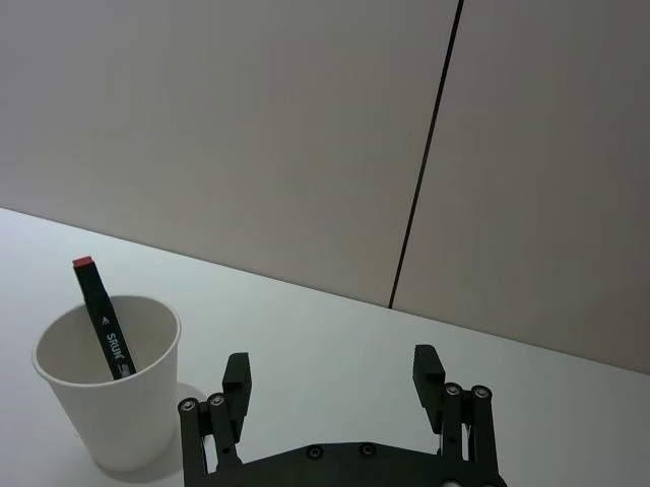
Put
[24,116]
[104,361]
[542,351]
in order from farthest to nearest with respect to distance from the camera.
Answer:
[24,116] > [542,351] > [104,361]

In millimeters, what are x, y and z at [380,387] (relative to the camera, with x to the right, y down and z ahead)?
(59, 146, 407)

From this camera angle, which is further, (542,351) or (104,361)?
(542,351)

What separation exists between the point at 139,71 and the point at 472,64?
1.157 ft

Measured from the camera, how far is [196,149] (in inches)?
18.68

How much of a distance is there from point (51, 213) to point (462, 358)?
1.982ft

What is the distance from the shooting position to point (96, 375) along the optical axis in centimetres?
30.7

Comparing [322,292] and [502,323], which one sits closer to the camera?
[502,323]

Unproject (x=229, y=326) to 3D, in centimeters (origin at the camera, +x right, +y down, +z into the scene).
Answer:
(-10.7, 9.4, 45.8)

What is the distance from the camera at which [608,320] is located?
0.428 meters

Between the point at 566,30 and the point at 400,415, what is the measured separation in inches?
14.27

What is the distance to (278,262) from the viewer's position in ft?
1.715

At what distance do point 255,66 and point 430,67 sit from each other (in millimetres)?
174

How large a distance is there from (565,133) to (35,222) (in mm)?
684

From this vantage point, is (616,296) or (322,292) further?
(322,292)

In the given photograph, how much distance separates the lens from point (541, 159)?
37.0 centimetres

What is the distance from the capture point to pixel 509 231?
41.3 centimetres

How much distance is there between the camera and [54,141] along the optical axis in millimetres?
526

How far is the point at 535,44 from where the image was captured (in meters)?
0.328

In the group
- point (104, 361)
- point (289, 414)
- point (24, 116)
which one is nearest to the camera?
point (104, 361)

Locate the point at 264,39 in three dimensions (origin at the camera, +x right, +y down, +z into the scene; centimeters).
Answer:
(-5.7, -20.2, 39.1)

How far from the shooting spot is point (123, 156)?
50.9 centimetres

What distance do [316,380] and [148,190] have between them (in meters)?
0.328
